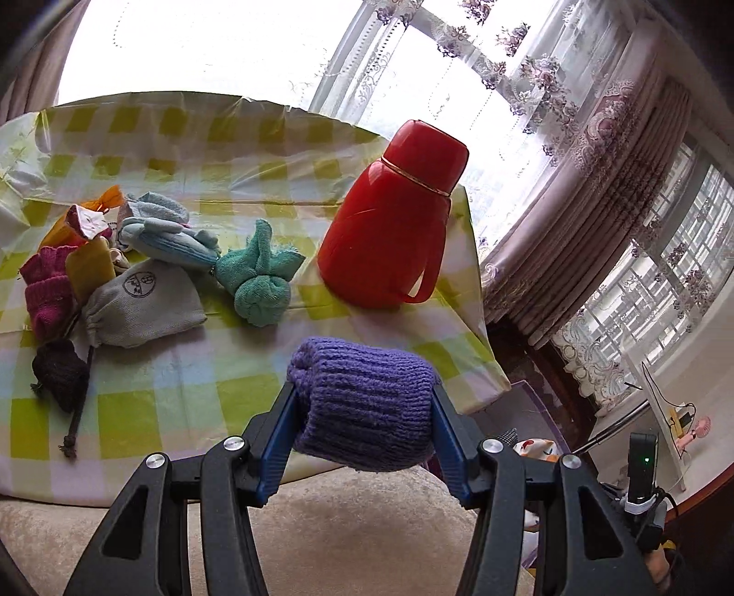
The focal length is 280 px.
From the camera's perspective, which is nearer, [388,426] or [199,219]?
[388,426]

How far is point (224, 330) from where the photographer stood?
0.818 ft

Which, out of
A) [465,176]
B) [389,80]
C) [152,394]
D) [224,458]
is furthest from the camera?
[465,176]

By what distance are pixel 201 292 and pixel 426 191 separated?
10.27 inches

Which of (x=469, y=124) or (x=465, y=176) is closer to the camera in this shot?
(x=469, y=124)

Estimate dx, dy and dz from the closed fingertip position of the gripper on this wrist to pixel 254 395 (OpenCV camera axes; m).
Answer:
(-0.090, 0.032, 0.090)

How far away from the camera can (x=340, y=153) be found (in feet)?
1.784

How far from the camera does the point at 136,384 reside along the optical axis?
0.172 metres

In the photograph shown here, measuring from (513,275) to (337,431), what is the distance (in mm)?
1420

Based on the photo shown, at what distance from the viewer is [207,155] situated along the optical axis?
1.390 ft

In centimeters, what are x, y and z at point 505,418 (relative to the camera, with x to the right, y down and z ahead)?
(28.4, 20.2, 48.3)

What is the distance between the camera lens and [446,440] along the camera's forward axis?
84mm

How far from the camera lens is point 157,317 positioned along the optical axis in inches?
7.72

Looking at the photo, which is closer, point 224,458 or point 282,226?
point 224,458

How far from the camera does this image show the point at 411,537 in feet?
0.458

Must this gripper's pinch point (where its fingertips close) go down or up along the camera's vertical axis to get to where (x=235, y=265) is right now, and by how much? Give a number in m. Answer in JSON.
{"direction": "up", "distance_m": 0.083}

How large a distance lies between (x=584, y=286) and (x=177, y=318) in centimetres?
190.8

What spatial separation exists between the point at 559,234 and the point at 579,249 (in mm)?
491

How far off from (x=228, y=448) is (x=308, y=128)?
0.623 m

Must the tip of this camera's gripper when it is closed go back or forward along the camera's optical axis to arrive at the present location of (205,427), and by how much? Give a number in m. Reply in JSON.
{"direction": "forward", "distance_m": 0.051}

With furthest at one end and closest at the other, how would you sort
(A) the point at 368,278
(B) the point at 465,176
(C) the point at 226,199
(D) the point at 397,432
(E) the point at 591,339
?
1. (E) the point at 591,339
2. (B) the point at 465,176
3. (C) the point at 226,199
4. (A) the point at 368,278
5. (D) the point at 397,432

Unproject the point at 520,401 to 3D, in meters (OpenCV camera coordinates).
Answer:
(0.301, 0.161, 0.458)

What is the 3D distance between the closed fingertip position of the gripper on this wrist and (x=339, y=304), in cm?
21.9

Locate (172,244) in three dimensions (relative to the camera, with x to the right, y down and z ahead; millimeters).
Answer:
(-164, -62, 200)

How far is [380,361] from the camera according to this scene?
11.4 centimetres

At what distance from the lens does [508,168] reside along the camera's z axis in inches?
36.95

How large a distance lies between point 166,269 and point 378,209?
0.726ft
